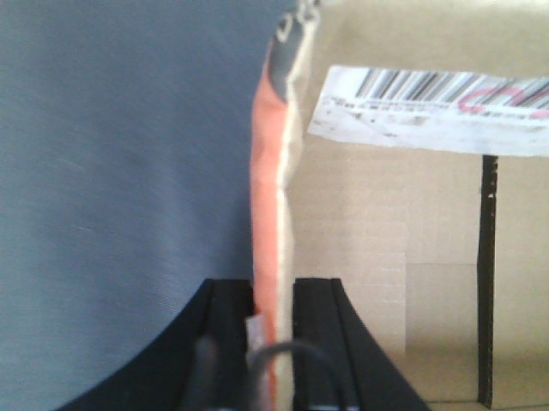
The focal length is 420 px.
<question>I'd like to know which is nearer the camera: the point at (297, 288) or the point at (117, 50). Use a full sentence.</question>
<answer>Comparing how far the point at (297, 288) and the point at (117, 50) are from the camera, the nearer is the point at (297, 288).</answer>
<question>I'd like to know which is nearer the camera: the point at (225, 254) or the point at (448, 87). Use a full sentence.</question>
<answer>Comparing how far the point at (225, 254) and the point at (448, 87) are from the camera, the nearer is the point at (448, 87).</answer>
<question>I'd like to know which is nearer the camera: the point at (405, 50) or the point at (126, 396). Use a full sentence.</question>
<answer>Comparing how far the point at (405, 50) and the point at (126, 396) are from the camera, the nearer is the point at (126, 396).</answer>
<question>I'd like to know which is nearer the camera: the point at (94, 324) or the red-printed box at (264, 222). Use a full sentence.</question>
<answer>Comparing how far the point at (94, 324) and the red-printed box at (264, 222) are from the camera, the nearer is the red-printed box at (264, 222).</answer>
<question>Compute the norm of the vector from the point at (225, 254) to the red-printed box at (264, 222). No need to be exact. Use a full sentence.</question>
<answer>Measured in 3D, the distance from the point at (225, 254) to the red-printed box at (264, 222) is 19 cm.</answer>
